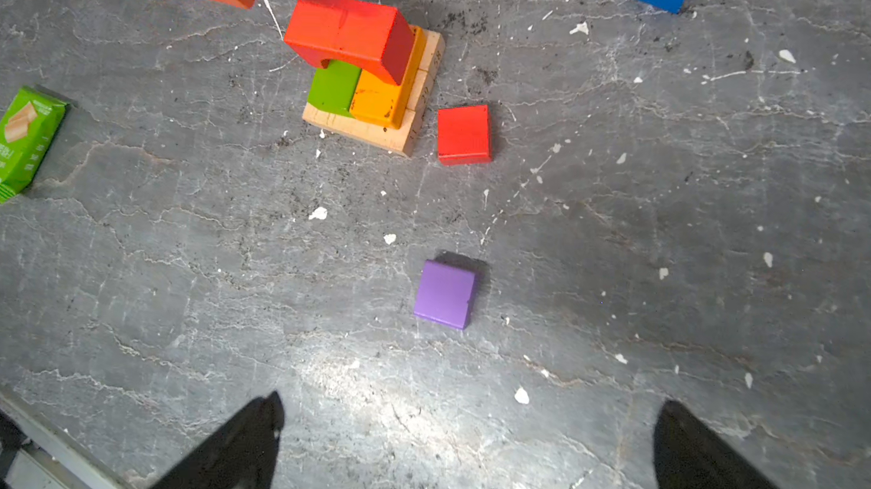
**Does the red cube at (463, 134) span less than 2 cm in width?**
no

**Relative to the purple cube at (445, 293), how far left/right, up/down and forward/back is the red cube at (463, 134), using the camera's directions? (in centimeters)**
right: 0.9 cm; up: 8.3 cm; forward: 1.4 cm

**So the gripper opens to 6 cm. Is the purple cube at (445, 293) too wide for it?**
no

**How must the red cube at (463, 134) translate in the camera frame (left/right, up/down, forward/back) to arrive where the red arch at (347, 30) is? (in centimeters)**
left: 6.0 cm; up: 4.7 cm; back: 2.3 cm

